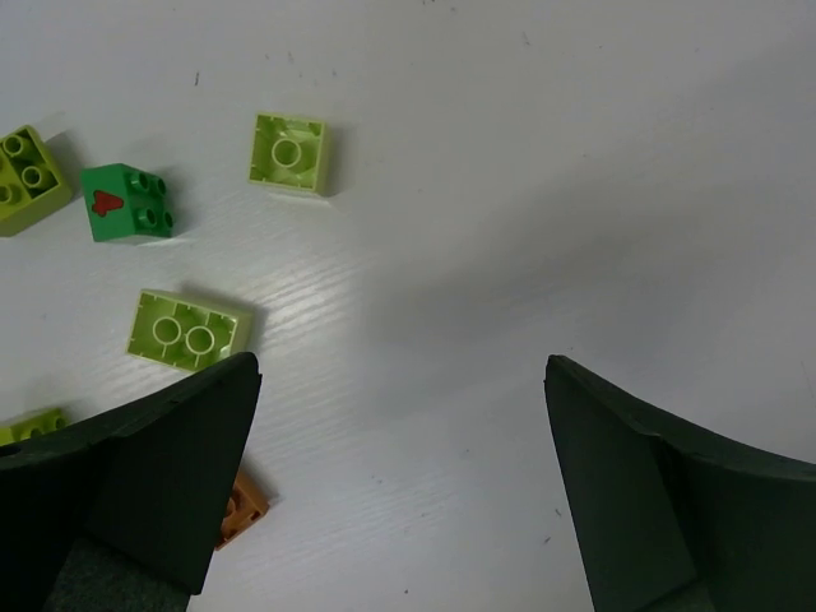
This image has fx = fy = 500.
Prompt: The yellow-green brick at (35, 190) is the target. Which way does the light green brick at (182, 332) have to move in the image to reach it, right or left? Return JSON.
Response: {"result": "left"}

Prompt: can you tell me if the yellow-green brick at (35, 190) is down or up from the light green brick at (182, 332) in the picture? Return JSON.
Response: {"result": "up"}

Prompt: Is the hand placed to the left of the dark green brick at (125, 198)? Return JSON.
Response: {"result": false}

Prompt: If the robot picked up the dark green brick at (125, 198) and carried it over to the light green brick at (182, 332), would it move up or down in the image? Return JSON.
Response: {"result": "down"}

